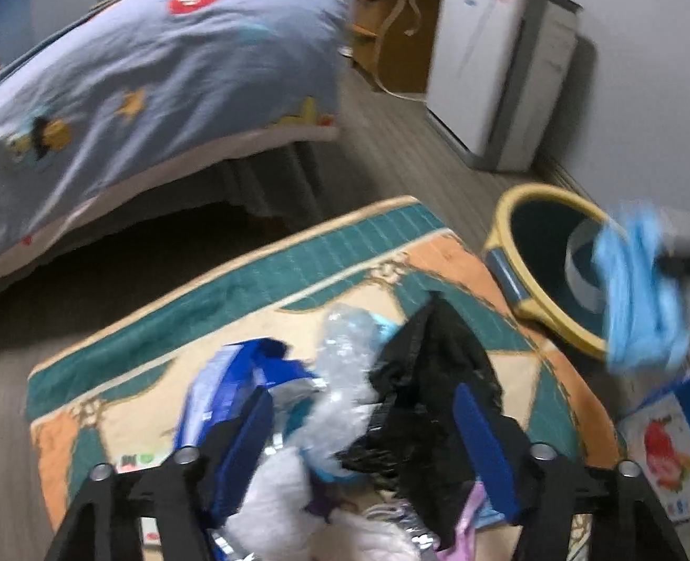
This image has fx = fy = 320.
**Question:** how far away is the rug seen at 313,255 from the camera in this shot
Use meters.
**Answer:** 0.315m

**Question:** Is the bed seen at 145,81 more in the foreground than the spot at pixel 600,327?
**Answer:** Yes

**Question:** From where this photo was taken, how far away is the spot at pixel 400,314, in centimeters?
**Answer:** 27.6cm

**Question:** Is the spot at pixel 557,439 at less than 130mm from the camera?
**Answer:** No

